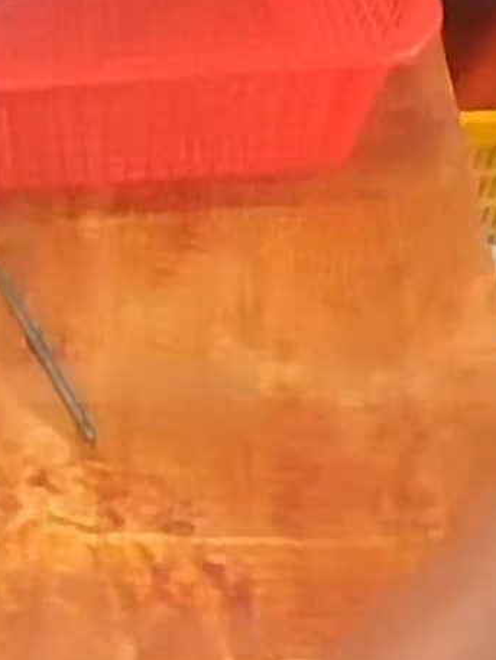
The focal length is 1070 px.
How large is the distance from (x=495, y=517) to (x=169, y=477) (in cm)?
14.6

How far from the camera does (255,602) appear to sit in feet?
1.29

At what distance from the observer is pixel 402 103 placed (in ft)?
1.92

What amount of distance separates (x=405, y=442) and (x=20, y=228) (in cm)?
20.7

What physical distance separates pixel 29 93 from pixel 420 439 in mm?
219

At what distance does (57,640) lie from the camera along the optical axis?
0.38 m

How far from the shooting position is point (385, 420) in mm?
455

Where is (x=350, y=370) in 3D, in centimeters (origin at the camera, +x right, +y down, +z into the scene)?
(4.4, 1.7, 47.2)

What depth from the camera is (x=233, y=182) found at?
536mm

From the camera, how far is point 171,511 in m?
0.42

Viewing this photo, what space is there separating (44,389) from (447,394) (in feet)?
0.56

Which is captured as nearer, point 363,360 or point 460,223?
point 363,360

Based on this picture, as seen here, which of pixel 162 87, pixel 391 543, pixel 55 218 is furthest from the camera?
pixel 55 218

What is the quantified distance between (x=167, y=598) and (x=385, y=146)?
0.28 m

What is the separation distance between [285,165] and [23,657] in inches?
10.64

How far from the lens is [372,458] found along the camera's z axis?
0.44m

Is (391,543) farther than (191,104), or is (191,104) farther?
(191,104)

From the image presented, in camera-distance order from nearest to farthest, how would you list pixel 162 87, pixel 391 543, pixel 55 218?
pixel 391 543, pixel 162 87, pixel 55 218

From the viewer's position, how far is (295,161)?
1.728 feet

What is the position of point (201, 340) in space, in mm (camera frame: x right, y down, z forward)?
(-21, 4, 474)

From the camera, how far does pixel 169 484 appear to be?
1.390 ft

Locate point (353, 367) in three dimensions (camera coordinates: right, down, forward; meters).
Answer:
(0.045, 0.016, 0.472)
